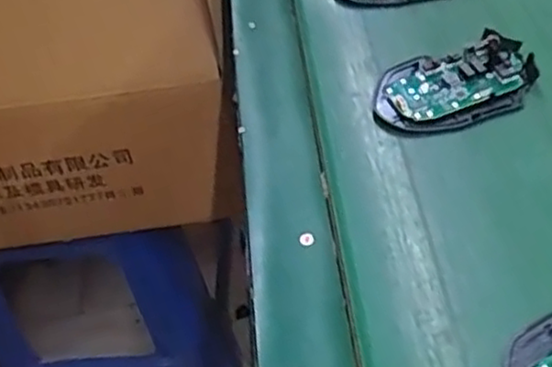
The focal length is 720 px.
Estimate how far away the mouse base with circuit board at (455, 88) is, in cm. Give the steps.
Edges: (372, 112), (534, 56)
Actual size: about 11.9 cm
Size in pixels = sqrt((534 - 372)^2 + (112 - 56)^2) = 171 px
Depth = focal length * actual size / size in pixels = 720 * 11.9 / 171 = 50.1 cm
